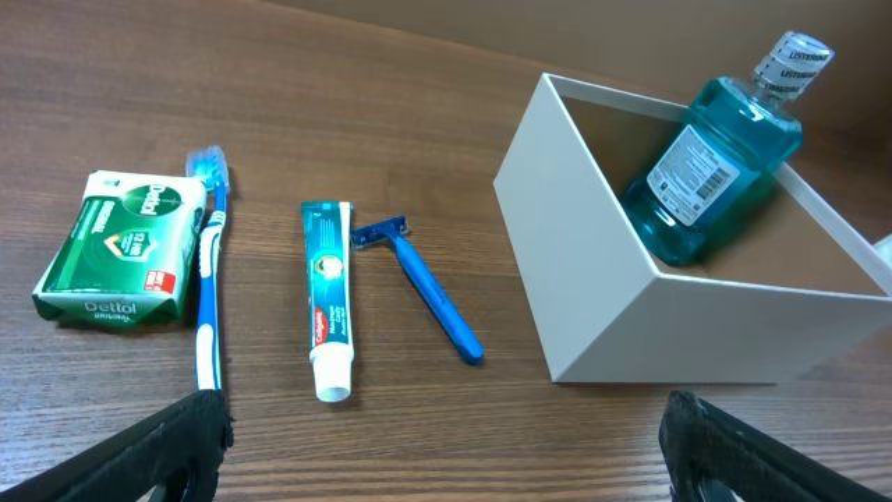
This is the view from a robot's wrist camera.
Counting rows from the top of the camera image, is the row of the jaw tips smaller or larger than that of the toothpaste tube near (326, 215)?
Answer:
larger
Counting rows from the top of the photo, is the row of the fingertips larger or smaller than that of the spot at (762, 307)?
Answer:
larger
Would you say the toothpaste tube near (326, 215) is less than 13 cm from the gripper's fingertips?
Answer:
no
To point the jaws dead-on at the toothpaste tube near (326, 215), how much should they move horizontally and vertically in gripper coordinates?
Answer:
7.7 cm to the left; 3.4 cm down
